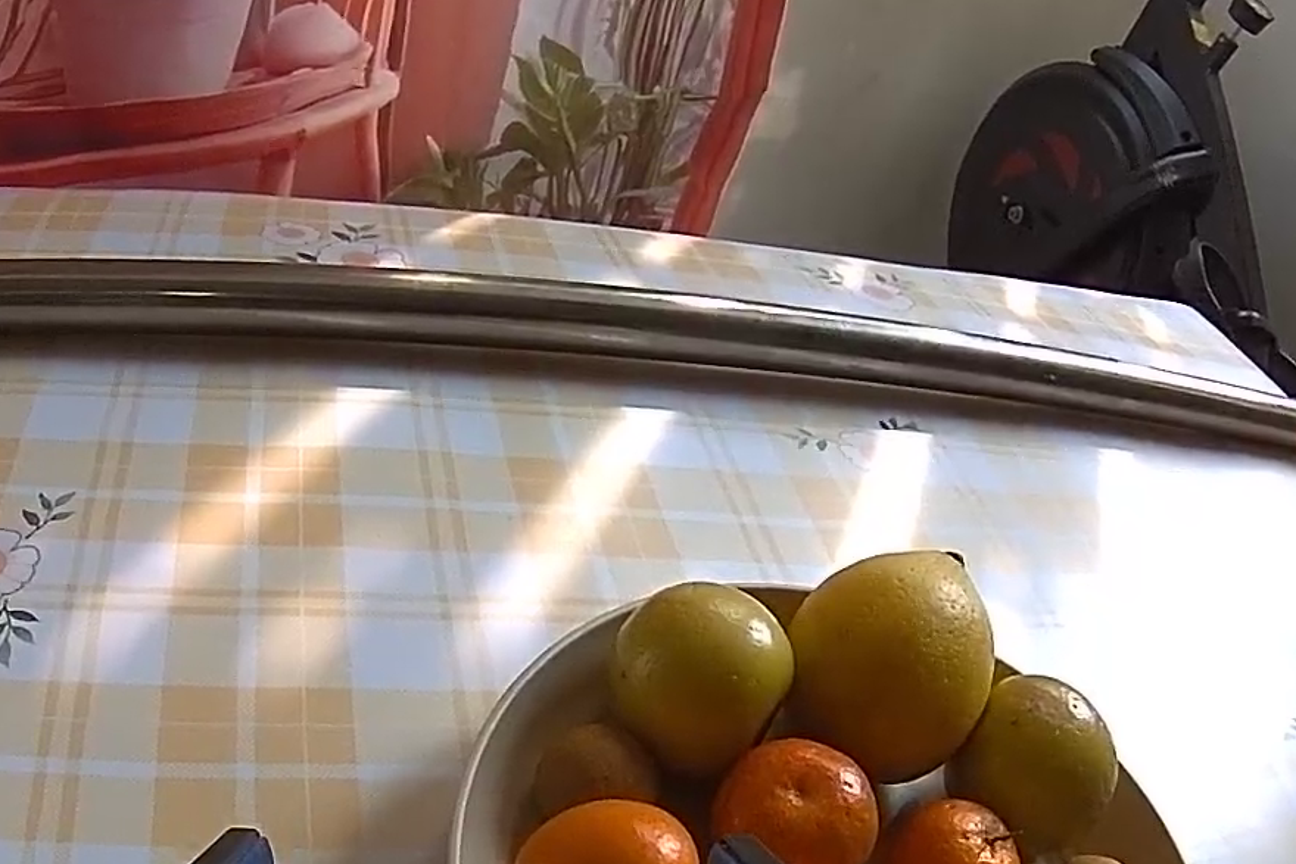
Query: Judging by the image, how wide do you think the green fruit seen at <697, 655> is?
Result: 4.3 cm
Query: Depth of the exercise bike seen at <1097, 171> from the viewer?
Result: 114.4 cm
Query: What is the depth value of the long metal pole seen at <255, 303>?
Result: 38.1 cm
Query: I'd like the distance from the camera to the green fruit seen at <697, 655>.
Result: 24.8 cm
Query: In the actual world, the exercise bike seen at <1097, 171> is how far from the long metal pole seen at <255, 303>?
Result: 121.2 cm
